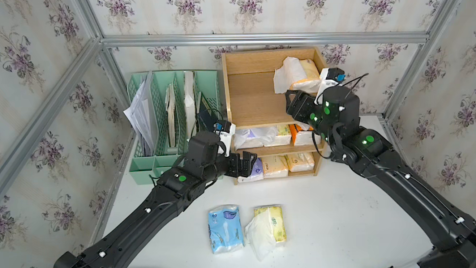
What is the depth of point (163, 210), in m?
0.497
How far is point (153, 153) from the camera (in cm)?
98.2
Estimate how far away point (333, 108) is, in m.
0.513
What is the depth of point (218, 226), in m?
0.854
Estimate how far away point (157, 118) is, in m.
1.035
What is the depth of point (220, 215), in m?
0.888
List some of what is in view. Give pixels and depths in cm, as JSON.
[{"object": "white paper sheets", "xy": [146, 128], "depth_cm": 91.1}, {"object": "dark blue booklet", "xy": [208, 122], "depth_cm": 103.4}]
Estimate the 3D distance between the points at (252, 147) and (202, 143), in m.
0.336
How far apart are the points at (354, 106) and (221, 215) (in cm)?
57.9
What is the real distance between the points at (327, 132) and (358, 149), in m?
0.080
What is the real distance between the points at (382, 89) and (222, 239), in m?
0.933
